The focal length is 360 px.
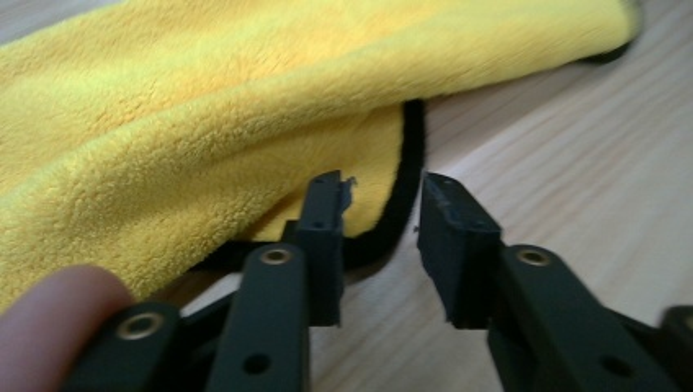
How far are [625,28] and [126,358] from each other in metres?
0.209

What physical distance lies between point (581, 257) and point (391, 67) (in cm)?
9.4

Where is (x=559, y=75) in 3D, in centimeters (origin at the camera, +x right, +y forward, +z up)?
(9.8, 16.2, 5.5)

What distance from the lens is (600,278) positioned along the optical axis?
0.121 metres

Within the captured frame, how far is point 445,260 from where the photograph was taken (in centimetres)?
7.9

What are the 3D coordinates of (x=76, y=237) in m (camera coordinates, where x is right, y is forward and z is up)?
(-0.071, 0.092, -0.011)

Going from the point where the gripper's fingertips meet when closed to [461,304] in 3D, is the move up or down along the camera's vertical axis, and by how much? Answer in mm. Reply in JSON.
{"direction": "down", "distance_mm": 21}

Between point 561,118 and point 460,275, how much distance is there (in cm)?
11.6

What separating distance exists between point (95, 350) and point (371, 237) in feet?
0.240

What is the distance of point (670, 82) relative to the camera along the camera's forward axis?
0.158 metres

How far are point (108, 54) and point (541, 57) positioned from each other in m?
0.173

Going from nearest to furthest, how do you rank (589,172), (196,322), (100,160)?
(196,322), (100,160), (589,172)

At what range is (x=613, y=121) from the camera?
0.150 metres

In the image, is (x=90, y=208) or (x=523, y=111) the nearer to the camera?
(x=90, y=208)

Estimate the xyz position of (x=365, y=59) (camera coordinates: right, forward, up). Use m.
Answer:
(0.006, 0.108, 0.042)

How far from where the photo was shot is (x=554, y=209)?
0.133m

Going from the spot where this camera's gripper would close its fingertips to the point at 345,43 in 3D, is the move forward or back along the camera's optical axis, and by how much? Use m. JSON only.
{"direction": "forward", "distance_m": 0.024}

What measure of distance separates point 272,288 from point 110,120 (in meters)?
0.097

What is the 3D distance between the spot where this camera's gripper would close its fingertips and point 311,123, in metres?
0.032

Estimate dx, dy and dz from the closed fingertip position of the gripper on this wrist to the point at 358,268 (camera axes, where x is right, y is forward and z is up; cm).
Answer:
(-0.6, 0.5, -2.2)

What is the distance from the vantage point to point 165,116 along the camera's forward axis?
0.096 meters

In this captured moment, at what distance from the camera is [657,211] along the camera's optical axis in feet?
0.429

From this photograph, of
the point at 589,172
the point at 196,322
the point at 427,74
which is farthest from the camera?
the point at 589,172

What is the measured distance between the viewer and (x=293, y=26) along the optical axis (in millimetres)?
138

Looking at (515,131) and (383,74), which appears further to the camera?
(515,131)

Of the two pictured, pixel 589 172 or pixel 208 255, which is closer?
pixel 208 255

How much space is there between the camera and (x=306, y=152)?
0.111 metres
